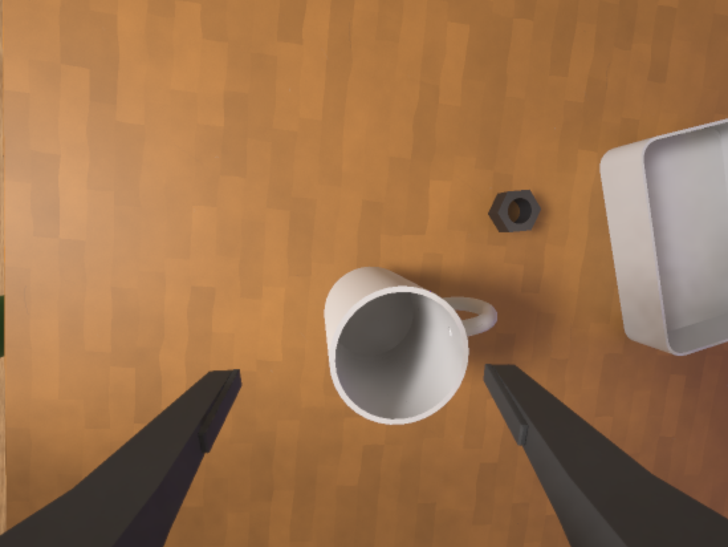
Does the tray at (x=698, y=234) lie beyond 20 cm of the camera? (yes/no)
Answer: Yes
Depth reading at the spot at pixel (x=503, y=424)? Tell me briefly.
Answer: I'd say 32 cm.
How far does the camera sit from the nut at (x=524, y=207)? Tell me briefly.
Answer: It's about 29 cm away.
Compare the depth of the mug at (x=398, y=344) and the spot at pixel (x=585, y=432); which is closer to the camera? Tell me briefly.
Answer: the spot at pixel (x=585, y=432)
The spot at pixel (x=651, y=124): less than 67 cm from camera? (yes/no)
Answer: Yes
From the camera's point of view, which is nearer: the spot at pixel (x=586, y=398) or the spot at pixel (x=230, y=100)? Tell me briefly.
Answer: The spot at pixel (x=230, y=100) is the nearer one.
